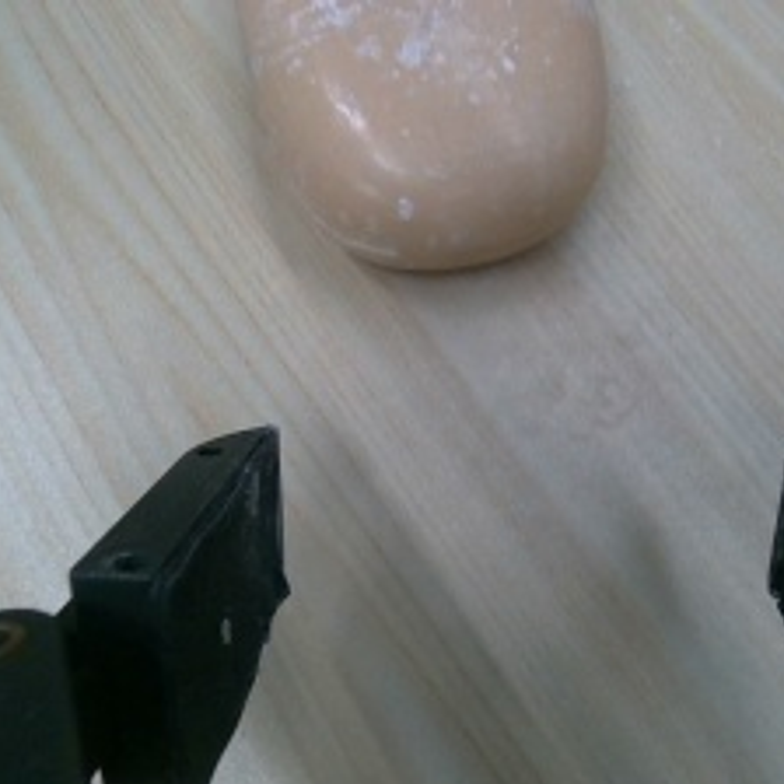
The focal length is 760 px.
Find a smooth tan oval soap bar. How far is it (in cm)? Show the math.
Location: (432, 99)
Opposite edges: (267, 134), (603, 134)
Size in pixels = 603 - 267 = 336 px
Real size ≈ 5.2 cm
Depth = focal length · real size / size in pixels = 760 · 5.2 / 336 = 11.8 cm
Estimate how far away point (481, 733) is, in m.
0.118
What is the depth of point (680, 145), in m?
0.142
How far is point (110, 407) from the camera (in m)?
0.126
